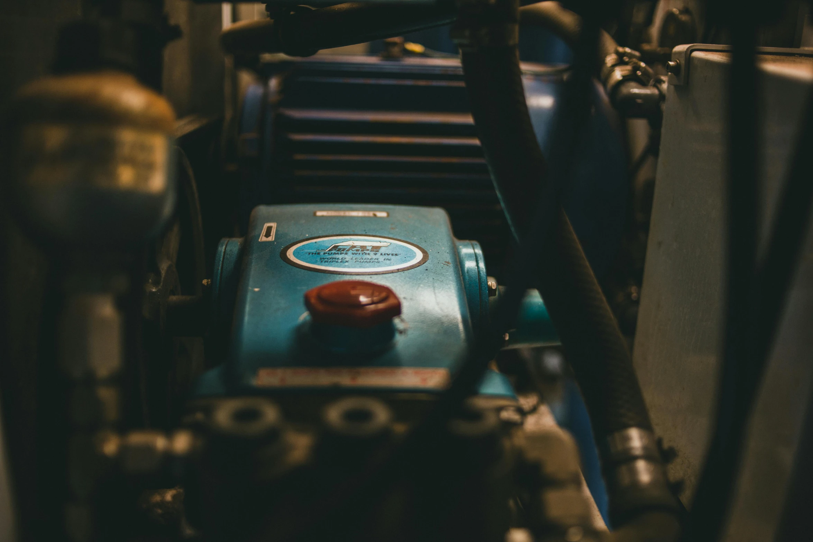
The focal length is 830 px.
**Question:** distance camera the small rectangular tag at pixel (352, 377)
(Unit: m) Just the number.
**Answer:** 0.389

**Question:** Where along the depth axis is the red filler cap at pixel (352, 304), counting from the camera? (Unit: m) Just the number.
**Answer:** 0.397

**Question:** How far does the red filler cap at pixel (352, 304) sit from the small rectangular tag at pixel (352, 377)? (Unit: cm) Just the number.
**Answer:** 3.5

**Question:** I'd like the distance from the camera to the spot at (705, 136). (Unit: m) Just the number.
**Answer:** 0.502

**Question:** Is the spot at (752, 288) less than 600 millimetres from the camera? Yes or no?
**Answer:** yes

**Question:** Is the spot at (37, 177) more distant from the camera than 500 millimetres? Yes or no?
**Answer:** no

